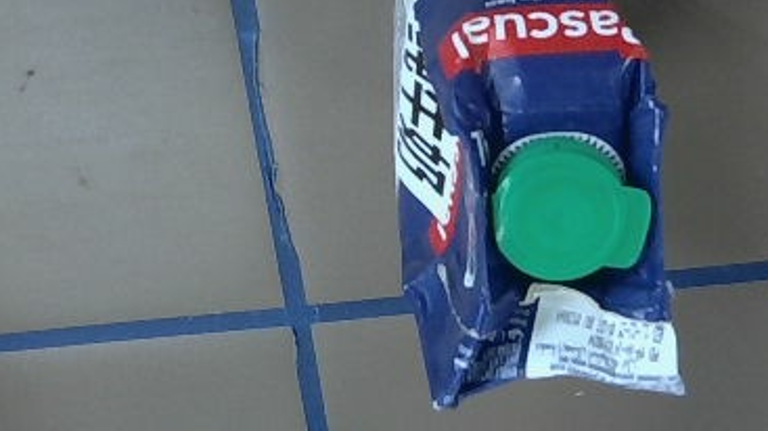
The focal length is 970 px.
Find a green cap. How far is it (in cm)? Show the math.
Pixel: (570, 218)
Edges: (492, 209), (651, 209)
Span in pixels = 651 − 492 = 159 px
Actual span ≈ 3.5 cm
Depth = focal length × actual span ÷ span in pixels = 970 × 3.5 ÷ 159 = 21.4 cm
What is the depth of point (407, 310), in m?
0.449
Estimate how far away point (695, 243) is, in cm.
43.7
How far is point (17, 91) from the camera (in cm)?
40.5
